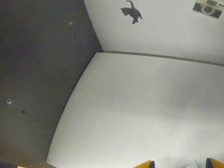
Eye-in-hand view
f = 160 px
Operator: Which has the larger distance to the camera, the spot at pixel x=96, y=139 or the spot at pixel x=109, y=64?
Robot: the spot at pixel x=109, y=64
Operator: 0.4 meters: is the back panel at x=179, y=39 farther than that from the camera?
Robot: no
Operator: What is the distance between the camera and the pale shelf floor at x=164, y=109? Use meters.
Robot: approximately 0.22 meters
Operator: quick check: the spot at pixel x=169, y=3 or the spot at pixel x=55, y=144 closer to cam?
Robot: the spot at pixel x=169, y=3
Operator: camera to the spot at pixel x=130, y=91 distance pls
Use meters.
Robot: approximately 0.26 meters
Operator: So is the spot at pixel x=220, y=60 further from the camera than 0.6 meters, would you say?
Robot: no
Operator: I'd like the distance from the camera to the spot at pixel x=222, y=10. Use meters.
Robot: approximately 0.17 meters
